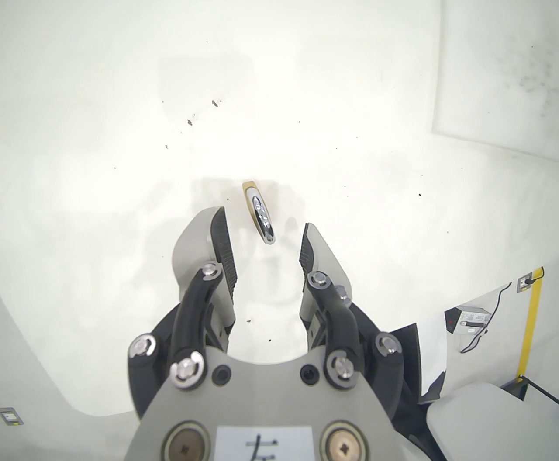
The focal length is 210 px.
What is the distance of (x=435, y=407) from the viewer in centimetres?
30.9

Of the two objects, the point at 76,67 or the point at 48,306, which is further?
the point at 48,306

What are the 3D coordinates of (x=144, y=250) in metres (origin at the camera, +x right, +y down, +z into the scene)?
(-0.107, 0.017, 0.172)

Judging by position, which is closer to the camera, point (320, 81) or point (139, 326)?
point (320, 81)

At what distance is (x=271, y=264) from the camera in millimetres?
191

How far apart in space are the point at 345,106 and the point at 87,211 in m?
0.22

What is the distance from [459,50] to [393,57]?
0.07 metres

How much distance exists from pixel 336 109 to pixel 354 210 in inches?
3.39

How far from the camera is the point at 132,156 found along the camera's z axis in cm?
15.3

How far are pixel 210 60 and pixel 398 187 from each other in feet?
0.61

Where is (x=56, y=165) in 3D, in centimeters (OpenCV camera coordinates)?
(-16.3, -4.8, 14.6)

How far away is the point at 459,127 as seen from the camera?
0.18 m

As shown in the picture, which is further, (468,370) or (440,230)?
(468,370)

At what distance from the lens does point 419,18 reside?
0.512 feet

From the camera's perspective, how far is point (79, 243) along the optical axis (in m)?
0.16

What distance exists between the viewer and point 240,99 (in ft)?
0.51

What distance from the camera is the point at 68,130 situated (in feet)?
0.47

